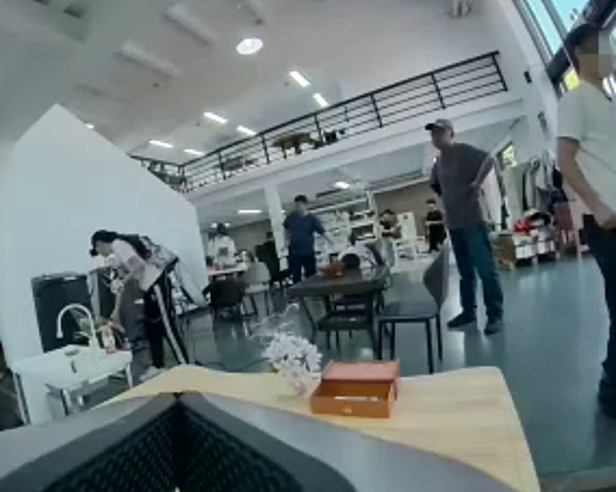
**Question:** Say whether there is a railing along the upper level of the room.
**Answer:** Yes, a dark railing runs along the upper level.

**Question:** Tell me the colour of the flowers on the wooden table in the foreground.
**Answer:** The flowers are white.

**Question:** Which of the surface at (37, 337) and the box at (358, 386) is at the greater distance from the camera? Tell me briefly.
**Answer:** That would be the surface at (37, 337).

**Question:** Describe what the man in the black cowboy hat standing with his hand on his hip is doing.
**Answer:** The man standing with his hand on his hip is wearing a baseball-style cap, not a cowboy hat, and he seems to be looking off to the side.

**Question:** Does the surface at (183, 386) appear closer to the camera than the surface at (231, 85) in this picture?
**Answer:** Yes

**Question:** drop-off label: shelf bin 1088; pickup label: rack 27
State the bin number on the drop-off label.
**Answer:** The drop-off label says shelf bin 1088.

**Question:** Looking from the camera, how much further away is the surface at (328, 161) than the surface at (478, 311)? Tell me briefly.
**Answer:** Roughly 3.62 meters farther from the camera.

